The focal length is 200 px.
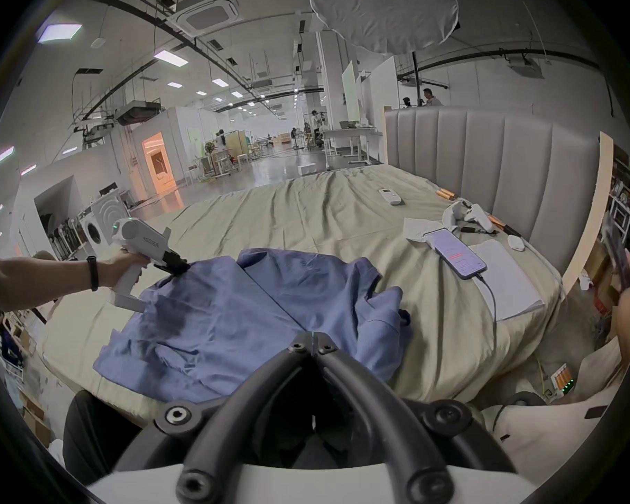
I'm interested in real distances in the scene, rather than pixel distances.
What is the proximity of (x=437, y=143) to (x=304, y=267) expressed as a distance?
74.8 cm

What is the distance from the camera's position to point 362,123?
313.2 cm

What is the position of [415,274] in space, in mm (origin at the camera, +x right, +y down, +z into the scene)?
(193, 43, 343)

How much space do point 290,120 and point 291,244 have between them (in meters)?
7.600

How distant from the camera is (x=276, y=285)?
0.348 meters

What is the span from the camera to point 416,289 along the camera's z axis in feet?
1.023

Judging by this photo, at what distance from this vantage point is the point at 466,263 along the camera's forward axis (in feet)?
1.073

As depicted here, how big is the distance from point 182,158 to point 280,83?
4.635 m

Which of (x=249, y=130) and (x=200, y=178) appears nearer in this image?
(x=200, y=178)

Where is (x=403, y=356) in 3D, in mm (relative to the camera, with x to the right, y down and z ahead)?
(119, 140, 222)

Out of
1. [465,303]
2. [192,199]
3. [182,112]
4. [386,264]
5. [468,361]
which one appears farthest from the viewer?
[182,112]

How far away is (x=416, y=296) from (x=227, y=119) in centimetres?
826.5

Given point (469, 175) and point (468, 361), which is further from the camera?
point (469, 175)

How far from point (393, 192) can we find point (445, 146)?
30.8 cm

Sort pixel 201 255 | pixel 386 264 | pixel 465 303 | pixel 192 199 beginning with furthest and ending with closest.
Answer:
1. pixel 192 199
2. pixel 201 255
3. pixel 386 264
4. pixel 465 303

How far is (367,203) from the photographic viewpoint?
0.639 m

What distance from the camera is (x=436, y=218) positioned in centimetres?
50.1

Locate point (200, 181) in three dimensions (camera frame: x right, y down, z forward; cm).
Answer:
(-364.3, -224.2, 526.1)

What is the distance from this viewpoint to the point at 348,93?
335.6 centimetres

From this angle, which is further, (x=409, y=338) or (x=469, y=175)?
(x=469, y=175)

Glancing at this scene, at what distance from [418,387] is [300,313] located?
20.2 cm

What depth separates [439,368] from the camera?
0.193 metres

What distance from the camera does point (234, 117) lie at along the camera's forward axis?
5817 mm
